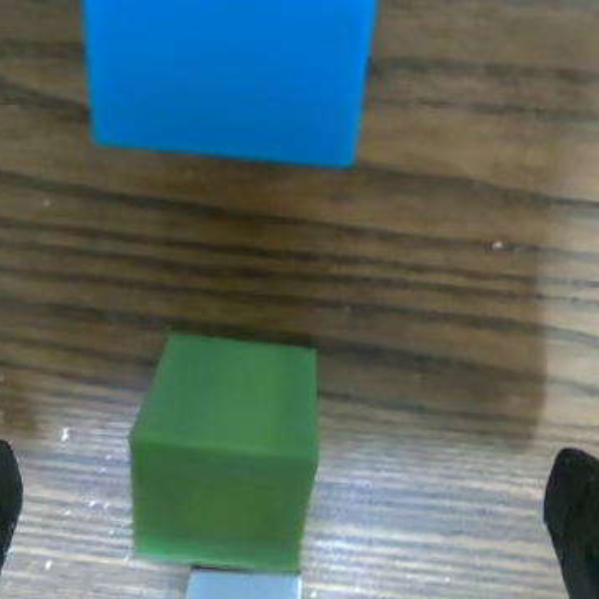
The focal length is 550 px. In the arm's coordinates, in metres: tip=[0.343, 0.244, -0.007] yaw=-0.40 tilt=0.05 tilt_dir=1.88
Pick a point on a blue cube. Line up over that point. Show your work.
Blue cube: at (230, 75)
Where the gripper would land: (280, 472)
Offset right in the picture ~ -0.005 m
Offset up in the picture ~ 0.068 m
Picture right, in the arm's axes = (cos(yaw), sin(yaw)) = (cos(-0.40), sin(-0.40)) = (0.921, -0.389)
Picture up, in the arm's axes = (-sin(yaw), cos(yaw)) = (0.389, 0.921)
Move = offset right * picture right + offset up * picture up = -0.005 * (0.921, -0.389) + 0.068 * (0.389, 0.921) = (0.022, 0.065) m
New position = tip + move = (0.343, 0.244) + (0.022, 0.065) = (0.365, 0.309) m
Distance to move = sqrt(0.022**2 + 0.065**2) = 0.069 m
Already lined up (within 0.02 m)? 0.069 >= 0.02, so no
